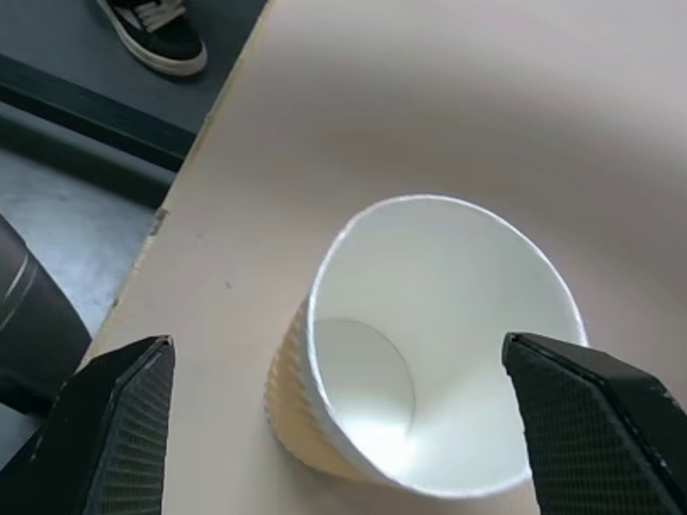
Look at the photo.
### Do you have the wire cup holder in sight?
no

